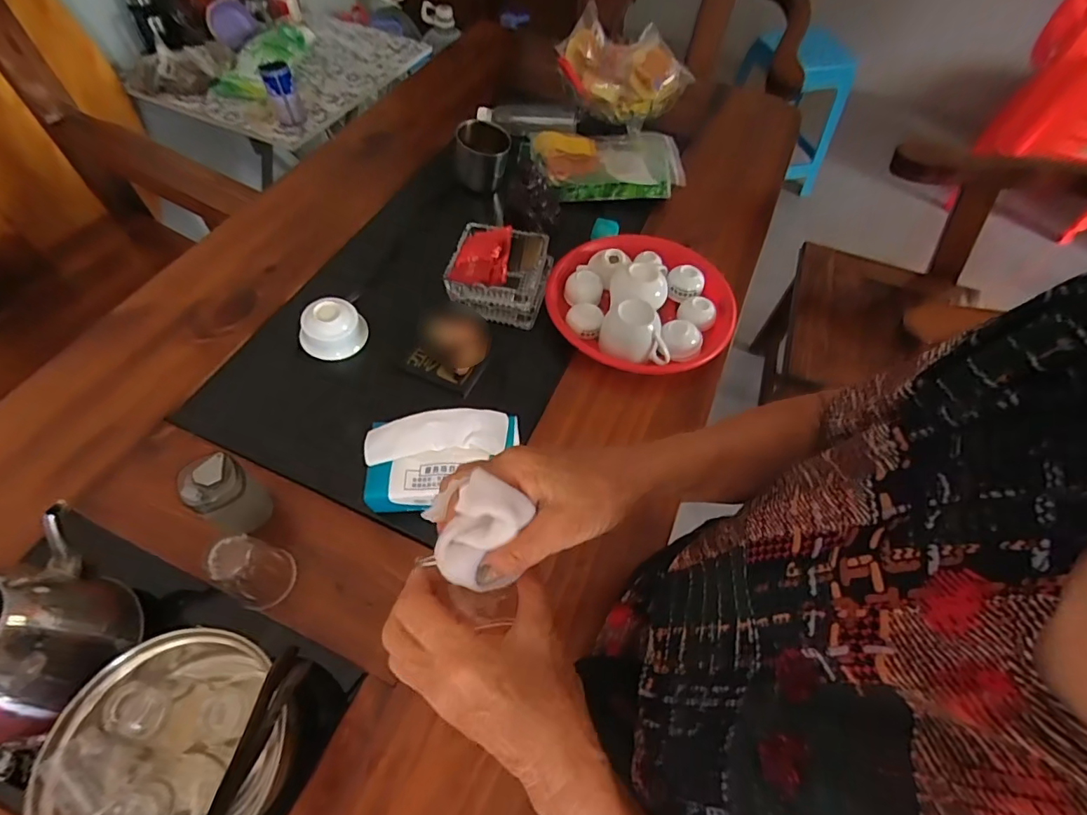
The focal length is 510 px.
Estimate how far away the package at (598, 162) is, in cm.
89.2
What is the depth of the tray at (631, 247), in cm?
69.7
